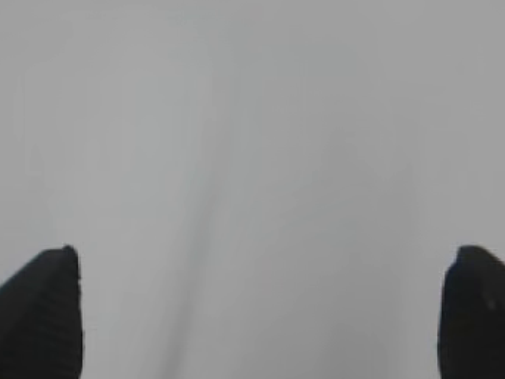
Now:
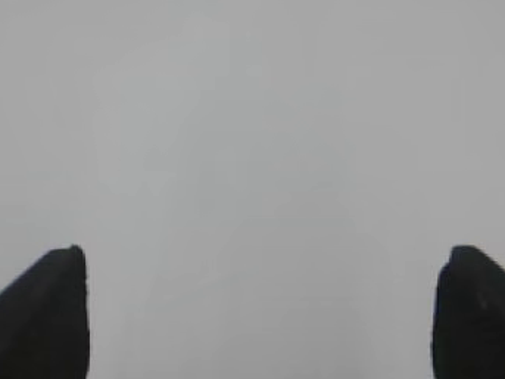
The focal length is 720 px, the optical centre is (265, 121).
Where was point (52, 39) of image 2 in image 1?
[109, 142]
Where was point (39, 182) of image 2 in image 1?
hidden
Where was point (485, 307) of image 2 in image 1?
on the gripper
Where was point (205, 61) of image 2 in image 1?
[285, 197]
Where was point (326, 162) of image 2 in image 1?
[416, 370]
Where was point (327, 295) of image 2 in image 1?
out of view
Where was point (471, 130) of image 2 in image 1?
out of view
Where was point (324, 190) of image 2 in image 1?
out of view
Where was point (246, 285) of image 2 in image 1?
out of view
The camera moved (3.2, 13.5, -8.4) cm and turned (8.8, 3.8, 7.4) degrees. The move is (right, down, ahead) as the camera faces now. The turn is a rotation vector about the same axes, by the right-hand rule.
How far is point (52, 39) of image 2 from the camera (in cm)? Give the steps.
Same point in image 1: (109, 142)
Lens distortion: small
Corrected for the turn = (109, 142) rotated by (-8.8, -3.8, -7.4) degrees = (66, 279)
Shift in y = 279 − 39 = 240 px
Pixels from centre = 279 − 121 = 158 px
Depth = (focal length × move down − pixels from centre × move ahead) / shift = (720 × 13.5 − 158 × (-8.4)) / 240 = (9720 − (-1327.2)) / 240 = 11047.2 / 240 = 46.0 cm
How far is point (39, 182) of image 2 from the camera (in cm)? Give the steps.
Same point in image 1: hidden, so can't triangulate
Estimated depth ≈ 39.3 cm
